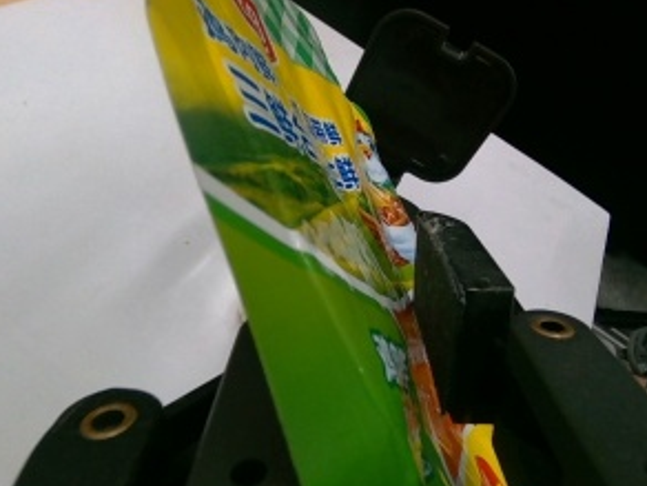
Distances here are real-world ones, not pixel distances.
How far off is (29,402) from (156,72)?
0.843 ft

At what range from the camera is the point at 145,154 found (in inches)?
12.70

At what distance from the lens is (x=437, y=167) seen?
0.256 meters

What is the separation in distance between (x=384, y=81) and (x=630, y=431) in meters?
0.208

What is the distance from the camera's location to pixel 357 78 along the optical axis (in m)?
0.238

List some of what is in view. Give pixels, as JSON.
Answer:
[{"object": "pouch", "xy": [311, 256]}]

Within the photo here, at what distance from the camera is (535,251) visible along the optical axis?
0.398 metres

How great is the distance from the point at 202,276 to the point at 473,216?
23.1cm

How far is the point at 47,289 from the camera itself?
0.819 ft

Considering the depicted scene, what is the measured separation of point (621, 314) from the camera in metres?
1.291

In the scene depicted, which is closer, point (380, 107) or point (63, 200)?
point (380, 107)

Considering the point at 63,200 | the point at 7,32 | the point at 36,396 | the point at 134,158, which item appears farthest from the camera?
the point at 7,32

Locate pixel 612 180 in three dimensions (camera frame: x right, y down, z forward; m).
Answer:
(0.663, -0.142, 1.078)

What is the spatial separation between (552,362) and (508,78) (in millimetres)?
183

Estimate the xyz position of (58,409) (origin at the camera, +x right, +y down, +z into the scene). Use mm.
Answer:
(-121, 76, 220)

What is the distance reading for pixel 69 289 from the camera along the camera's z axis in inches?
9.97

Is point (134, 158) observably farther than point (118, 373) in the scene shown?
Yes

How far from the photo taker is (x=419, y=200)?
1.273 ft
